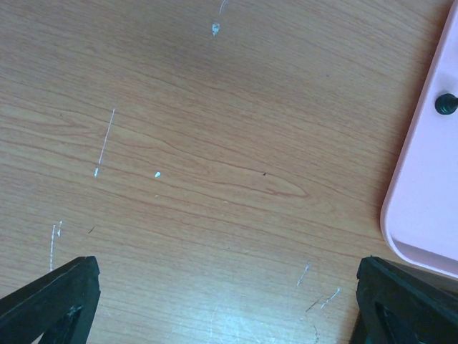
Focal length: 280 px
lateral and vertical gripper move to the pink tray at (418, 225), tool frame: Right 14.9 centimetres; down 5.6 centimetres.
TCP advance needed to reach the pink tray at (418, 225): 10.8 centimetres.
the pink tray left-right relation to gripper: Right.
